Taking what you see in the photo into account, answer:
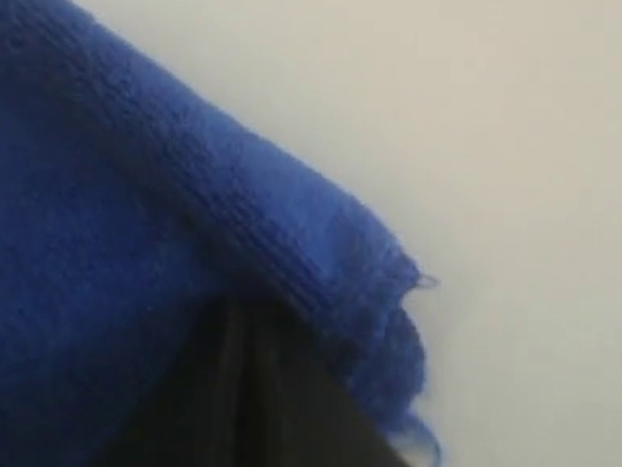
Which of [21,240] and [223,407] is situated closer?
[223,407]

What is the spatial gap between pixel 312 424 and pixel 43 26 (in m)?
0.067

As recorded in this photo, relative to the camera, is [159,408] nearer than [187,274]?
Yes

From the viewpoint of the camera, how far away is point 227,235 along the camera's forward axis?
11.0 cm

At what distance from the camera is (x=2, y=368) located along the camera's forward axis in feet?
0.370

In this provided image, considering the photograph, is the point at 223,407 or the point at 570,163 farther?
the point at 570,163

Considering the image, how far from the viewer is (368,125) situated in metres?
0.116

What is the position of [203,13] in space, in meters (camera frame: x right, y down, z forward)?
(-0.016, -0.034, 0.117)

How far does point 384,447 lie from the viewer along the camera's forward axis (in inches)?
3.24

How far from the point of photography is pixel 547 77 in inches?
4.49

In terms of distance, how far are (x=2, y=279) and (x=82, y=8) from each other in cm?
4.3

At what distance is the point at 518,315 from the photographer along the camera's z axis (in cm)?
11.5

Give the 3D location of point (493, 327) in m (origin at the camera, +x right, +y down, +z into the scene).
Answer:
(0.025, 0.013, 0.115)

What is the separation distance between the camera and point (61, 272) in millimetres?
113

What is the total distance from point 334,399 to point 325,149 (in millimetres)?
40

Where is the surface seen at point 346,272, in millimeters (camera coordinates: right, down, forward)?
(5, 5, 112)

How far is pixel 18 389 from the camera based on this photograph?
11.3 centimetres

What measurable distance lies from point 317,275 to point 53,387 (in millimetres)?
41

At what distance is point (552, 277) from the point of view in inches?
4.53

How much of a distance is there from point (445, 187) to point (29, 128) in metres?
0.061
